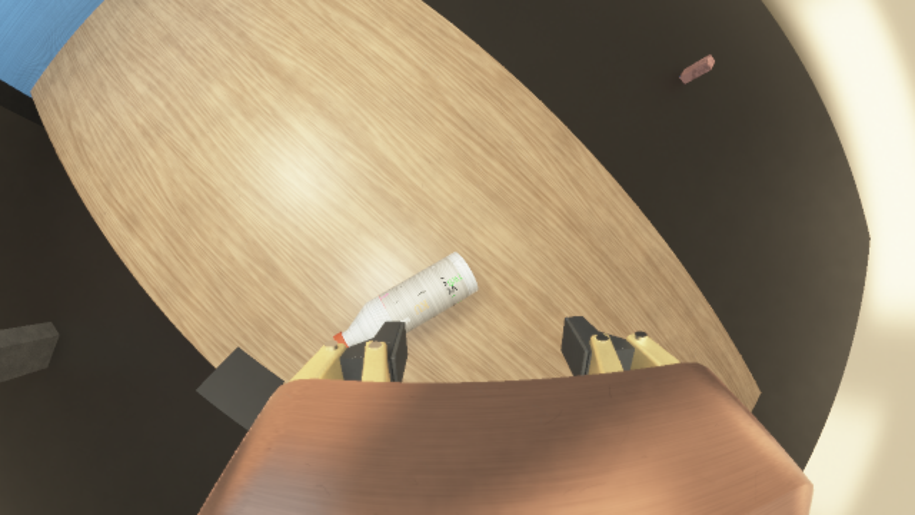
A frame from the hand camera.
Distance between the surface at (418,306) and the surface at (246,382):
27 centimetres
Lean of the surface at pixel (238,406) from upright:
24°
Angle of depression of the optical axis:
77°
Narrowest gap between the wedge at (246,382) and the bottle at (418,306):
11 centimetres
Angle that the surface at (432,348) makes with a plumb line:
90°
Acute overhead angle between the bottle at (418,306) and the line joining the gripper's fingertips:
28°
